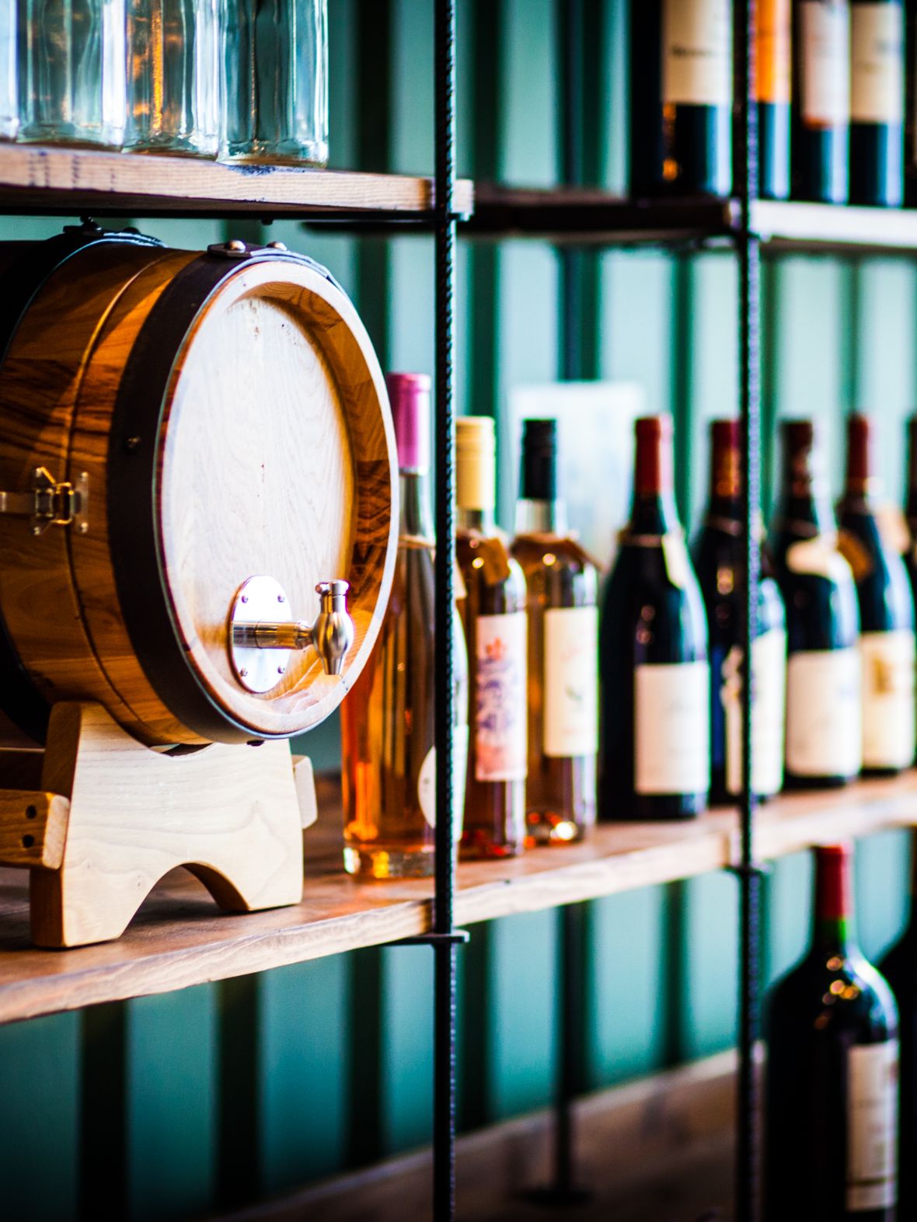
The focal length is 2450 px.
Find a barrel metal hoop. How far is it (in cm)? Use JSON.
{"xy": [141, 495], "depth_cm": 131.4}
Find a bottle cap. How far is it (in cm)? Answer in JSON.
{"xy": [411, 418], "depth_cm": 156.1}
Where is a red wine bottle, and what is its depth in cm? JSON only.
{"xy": [654, 654], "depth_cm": 181.0}
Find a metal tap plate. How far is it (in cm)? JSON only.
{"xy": [256, 611], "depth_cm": 138.3}
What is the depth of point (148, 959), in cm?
135.9
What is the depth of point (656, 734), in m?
1.76
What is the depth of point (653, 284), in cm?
226.6
